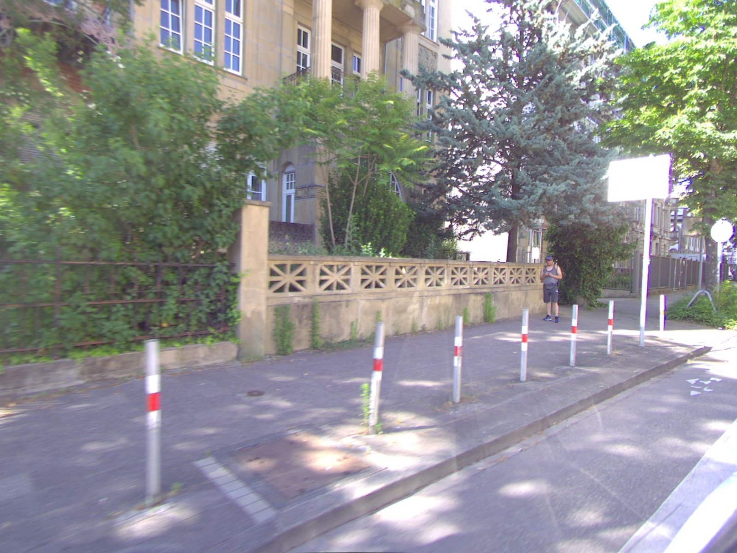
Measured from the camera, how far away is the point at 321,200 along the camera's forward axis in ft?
34.0

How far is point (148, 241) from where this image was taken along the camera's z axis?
5.51 metres

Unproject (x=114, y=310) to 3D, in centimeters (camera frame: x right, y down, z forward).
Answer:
(-277, 36, 490)

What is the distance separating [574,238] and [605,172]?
16.0 feet

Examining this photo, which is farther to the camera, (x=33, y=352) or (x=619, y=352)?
(x=619, y=352)

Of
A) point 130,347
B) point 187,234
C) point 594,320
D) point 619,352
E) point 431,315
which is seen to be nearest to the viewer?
point 130,347

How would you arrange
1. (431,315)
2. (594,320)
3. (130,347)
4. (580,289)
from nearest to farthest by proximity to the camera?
(130,347) < (431,315) < (594,320) < (580,289)

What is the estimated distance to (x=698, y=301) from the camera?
45.2 ft

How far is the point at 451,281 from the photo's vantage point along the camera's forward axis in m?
9.71

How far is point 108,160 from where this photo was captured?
474 centimetres

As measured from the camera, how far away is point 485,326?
10038 mm

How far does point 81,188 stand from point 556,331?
347 inches

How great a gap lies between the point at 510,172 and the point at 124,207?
952cm

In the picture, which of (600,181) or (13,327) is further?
(600,181)

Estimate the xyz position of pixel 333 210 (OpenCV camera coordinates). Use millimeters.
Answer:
(-774, -1395, 9987)

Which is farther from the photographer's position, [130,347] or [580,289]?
[580,289]

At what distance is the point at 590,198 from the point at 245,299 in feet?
30.1

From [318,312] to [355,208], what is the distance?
3548mm

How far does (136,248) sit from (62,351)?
1345 millimetres

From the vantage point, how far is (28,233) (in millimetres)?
4626

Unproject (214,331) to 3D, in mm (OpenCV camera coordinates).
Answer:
(-1973, 668, 5792)

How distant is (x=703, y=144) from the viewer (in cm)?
1306

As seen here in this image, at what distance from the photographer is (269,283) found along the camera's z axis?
252 inches
